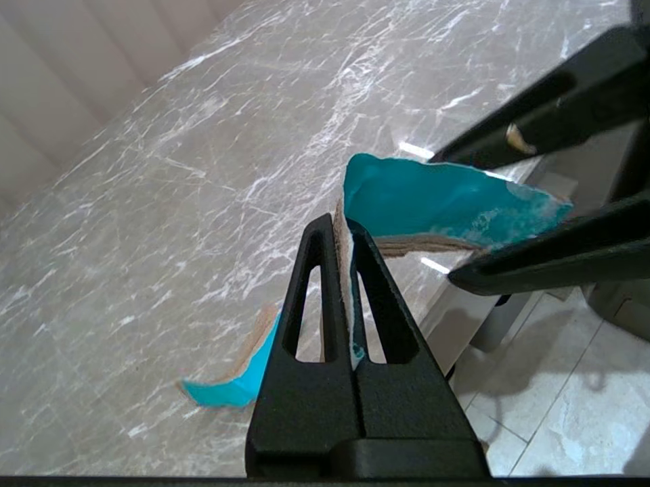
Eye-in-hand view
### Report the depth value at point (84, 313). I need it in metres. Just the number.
0.410

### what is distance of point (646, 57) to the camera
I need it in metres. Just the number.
0.127

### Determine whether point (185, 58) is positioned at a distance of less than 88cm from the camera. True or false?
true

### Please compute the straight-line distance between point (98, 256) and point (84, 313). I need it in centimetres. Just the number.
6.9

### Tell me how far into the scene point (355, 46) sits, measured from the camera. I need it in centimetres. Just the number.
53.2

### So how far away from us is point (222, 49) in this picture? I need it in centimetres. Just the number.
62.2

